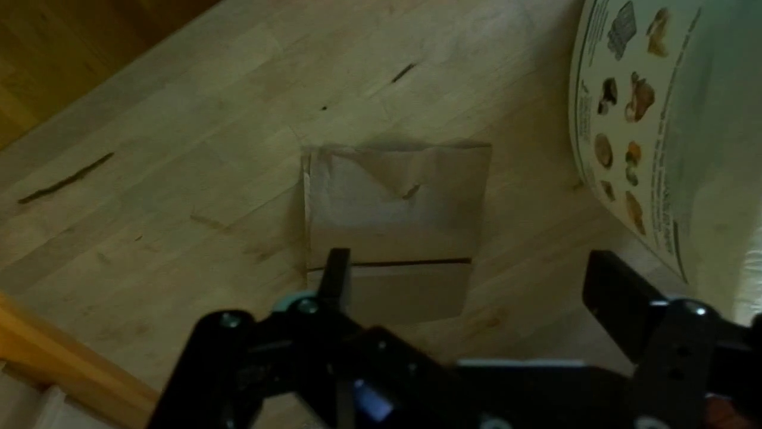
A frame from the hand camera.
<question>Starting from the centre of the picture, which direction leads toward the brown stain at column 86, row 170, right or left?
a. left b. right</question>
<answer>a</answer>
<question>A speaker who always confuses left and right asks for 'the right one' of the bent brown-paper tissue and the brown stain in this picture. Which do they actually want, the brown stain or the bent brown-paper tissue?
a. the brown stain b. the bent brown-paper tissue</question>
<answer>a</answer>
